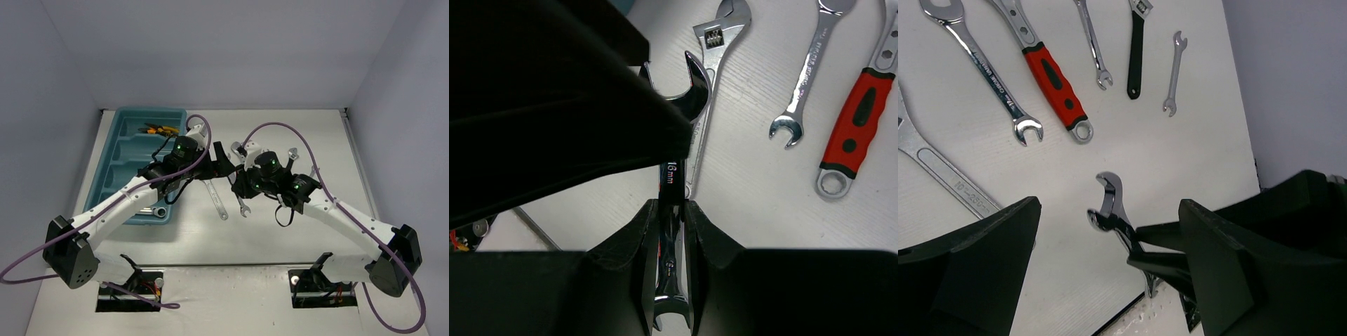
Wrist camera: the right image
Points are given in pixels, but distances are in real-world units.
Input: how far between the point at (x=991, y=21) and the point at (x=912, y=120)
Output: 13.7 centimetres
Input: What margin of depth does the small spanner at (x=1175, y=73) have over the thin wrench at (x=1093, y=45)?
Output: 10.1 centimetres
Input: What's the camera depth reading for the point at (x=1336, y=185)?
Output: 13.2 centimetres
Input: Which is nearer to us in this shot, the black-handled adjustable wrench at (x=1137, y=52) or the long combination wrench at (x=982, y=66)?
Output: the long combination wrench
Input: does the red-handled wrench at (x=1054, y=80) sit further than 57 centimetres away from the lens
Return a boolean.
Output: false
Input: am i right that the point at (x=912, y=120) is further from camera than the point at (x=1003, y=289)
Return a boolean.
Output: true
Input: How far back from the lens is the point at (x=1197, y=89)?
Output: 52.0 centimetres
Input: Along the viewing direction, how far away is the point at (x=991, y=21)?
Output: 30.2 centimetres
